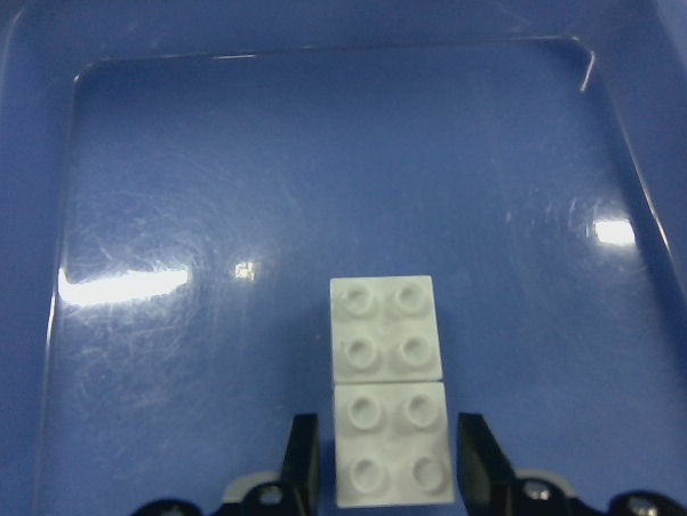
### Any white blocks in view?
Yes

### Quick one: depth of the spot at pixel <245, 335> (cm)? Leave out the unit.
17.6

